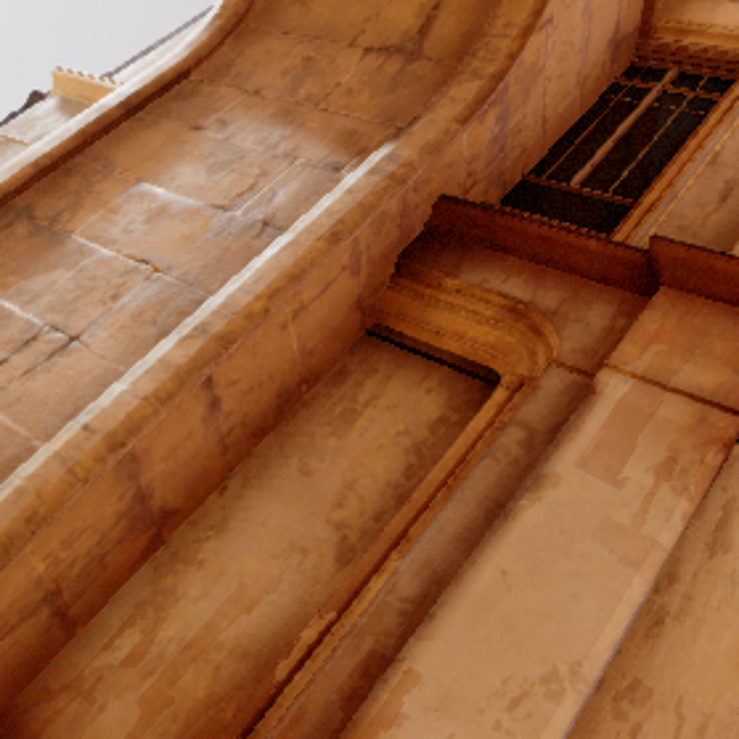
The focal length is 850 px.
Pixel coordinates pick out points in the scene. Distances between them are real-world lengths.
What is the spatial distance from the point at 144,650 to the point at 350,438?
1687 mm

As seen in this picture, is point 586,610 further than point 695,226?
No

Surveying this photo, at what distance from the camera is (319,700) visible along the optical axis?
3626mm

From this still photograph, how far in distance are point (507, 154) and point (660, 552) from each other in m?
3.47

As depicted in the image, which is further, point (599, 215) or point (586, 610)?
point (599, 215)

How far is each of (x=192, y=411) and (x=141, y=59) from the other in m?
4.93

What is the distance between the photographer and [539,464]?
433cm

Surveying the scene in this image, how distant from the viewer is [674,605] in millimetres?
4007

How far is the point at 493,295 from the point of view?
537cm

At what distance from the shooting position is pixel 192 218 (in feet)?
17.6

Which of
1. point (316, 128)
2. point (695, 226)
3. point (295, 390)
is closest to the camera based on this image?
point (295, 390)

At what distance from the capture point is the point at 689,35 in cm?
778

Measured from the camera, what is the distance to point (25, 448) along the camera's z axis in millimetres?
4074

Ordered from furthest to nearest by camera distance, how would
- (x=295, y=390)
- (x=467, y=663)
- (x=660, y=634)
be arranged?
(x=295, y=390), (x=660, y=634), (x=467, y=663)

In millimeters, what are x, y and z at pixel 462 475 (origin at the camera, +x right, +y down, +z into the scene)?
(432, 540, 4533)

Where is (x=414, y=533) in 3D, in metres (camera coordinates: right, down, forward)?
(0.18, 0.80, 4.30)

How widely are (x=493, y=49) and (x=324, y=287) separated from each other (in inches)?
87.9

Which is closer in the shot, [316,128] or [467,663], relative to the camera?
[467,663]

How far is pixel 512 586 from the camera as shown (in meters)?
3.84

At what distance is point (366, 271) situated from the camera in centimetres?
539

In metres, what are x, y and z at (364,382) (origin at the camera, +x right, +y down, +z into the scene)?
(-0.07, 0.08, 5.37)

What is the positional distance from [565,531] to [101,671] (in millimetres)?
2321

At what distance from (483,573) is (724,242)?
2.79 meters
